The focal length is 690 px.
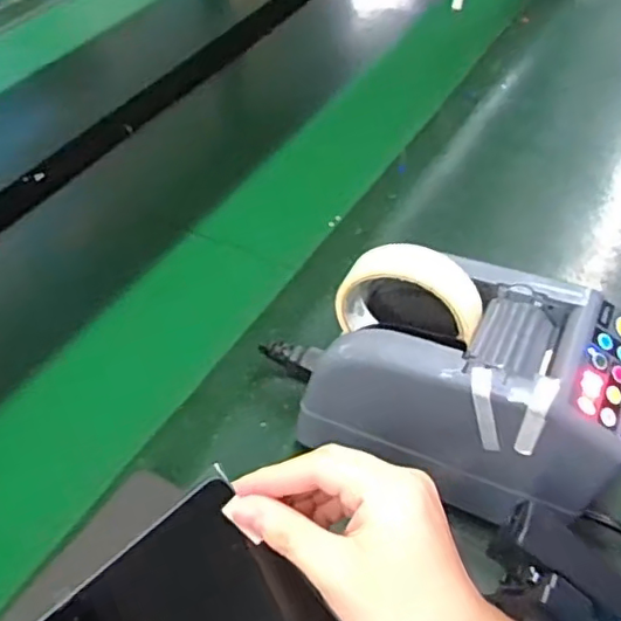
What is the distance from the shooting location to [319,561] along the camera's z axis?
298mm

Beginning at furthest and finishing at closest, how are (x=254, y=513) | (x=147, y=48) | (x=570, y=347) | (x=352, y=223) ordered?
(x=147, y=48)
(x=352, y=223)
(x=570, y=347)
(x=254, y=513)

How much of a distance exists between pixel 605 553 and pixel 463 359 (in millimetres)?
184

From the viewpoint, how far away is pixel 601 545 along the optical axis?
449 millimetres

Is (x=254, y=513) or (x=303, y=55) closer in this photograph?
(x=254, y=513)

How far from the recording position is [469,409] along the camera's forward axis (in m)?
0.39

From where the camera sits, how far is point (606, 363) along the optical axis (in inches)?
15.45

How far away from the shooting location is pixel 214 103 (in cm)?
135.1

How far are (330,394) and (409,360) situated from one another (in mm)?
69

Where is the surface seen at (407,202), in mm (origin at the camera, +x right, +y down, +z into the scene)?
(98, -106, 694)

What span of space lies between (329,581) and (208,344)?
0.34 m

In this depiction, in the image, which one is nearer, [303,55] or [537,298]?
[537,298]

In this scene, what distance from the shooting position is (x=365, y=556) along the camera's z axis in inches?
11.53

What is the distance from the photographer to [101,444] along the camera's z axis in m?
0.57

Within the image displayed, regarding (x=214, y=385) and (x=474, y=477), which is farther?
(x=214, y=385)

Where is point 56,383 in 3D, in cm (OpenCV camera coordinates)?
(-19.9, 5.9, 55.6)

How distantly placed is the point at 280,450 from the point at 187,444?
6.8cm

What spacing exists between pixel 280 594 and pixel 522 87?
2.352ft

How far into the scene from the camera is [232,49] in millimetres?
938

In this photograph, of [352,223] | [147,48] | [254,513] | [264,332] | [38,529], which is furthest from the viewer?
[147,48]

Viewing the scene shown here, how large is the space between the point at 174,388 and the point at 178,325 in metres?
0.06

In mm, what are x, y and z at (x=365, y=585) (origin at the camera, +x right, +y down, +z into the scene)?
(24, 121, 293)

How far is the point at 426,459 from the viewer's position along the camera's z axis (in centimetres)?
44.2
